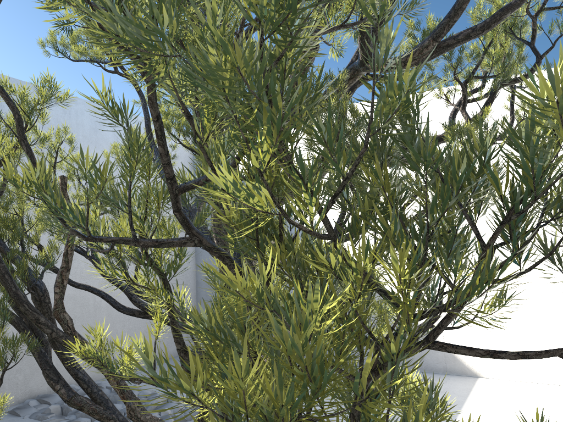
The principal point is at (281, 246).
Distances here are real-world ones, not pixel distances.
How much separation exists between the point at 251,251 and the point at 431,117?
4746mm

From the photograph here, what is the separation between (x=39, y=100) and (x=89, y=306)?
401 centimetres

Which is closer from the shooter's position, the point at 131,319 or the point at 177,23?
the point at 177,23

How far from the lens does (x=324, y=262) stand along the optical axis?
1.01 ft

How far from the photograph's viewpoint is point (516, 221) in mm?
301

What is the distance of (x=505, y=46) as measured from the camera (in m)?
1.83

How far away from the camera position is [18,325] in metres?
1.43

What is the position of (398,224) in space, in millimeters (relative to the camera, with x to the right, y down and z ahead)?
(74, -14, 308)

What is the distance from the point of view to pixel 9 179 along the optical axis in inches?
14.8

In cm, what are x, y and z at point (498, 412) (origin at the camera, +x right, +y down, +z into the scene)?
(160, 122, 358)

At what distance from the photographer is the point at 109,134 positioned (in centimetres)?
499

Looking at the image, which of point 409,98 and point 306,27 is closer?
point 306,27

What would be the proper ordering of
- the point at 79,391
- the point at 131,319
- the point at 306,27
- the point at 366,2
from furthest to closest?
the point at 131,319, the point at 79,391, the point at 366,2, the point at 306,27

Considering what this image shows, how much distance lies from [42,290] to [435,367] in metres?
4.13

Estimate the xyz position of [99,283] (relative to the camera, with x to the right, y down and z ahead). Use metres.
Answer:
(-1.81, 0.37, 4.83)

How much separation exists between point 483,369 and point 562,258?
1.22 m

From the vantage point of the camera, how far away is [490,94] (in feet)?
5.52

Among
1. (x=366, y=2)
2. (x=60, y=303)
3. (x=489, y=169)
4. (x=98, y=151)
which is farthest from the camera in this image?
(x=98, y=151)

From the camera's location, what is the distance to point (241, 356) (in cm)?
38

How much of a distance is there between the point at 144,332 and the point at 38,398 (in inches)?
55.9

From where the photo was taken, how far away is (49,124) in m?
4.40

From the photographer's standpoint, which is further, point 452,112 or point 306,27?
point 452,112

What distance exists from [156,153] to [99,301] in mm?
3154
